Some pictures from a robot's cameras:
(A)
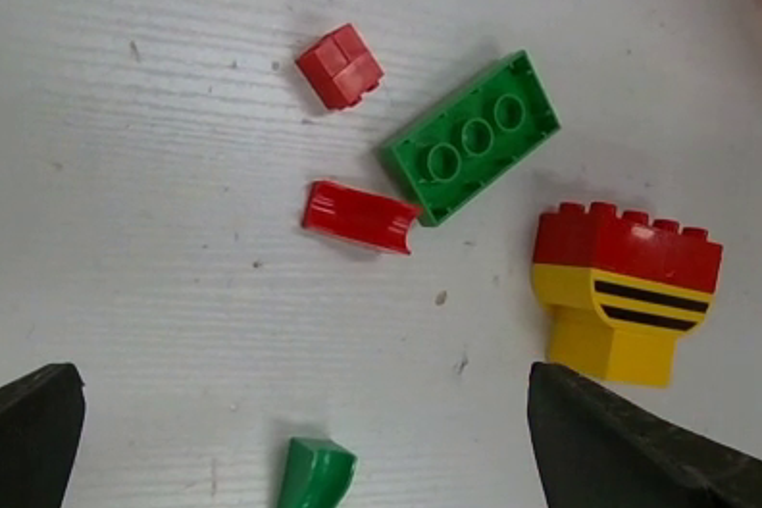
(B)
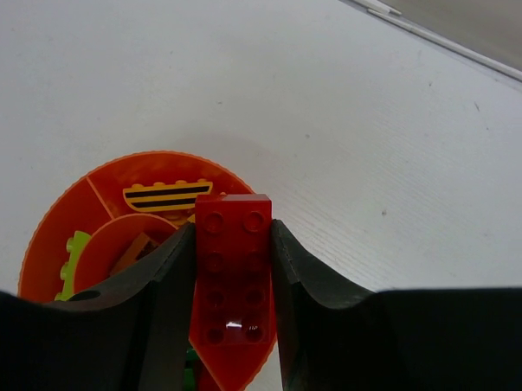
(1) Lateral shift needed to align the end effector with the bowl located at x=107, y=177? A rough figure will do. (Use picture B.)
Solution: Estimate: 3 in left.
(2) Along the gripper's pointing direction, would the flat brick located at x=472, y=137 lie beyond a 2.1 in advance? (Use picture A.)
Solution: Yep
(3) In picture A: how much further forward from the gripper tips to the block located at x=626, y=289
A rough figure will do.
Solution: Looks like 3 in.
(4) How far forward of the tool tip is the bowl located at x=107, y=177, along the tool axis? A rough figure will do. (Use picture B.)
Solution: I'd say 2 in.
